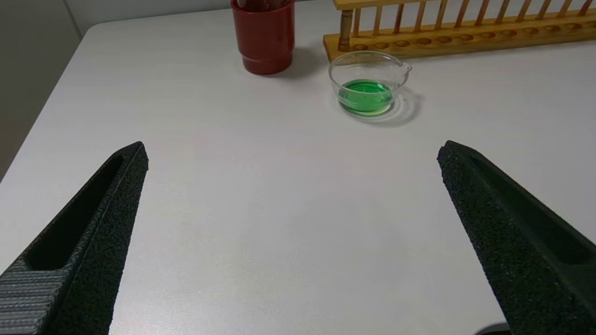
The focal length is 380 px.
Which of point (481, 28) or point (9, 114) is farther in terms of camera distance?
point (9, 114)

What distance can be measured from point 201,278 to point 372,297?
0.136 m

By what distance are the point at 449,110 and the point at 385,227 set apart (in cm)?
18.4

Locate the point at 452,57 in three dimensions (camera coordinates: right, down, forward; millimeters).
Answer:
(202, -145, 513)

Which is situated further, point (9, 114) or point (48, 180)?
point (9, 114)

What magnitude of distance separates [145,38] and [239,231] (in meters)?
0.406

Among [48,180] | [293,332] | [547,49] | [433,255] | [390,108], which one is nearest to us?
[293,332]

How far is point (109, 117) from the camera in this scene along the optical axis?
44.6cm

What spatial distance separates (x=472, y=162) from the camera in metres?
0.111

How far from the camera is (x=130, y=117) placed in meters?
0.445

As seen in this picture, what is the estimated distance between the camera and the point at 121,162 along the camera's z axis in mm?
105

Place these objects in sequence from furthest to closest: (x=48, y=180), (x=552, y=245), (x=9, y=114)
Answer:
(x=9, y=114), (x=48, y=180), (x=552, y=245)

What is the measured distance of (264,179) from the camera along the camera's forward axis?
37.4cm

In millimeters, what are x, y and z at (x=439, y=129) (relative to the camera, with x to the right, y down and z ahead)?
(151, -41, 417)

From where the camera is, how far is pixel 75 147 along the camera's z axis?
0.409 metres

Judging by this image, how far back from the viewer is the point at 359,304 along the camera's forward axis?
0.942 ft

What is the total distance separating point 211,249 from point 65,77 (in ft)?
1.231

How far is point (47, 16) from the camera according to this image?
2.064ft

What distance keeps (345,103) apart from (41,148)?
354 millimetres

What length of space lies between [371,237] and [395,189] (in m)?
0.060

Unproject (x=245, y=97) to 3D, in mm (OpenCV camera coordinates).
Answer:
(-66, -87, 465)

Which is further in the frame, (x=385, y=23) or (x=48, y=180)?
(x=385, y=23)

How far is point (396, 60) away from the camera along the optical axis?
0.480 meters
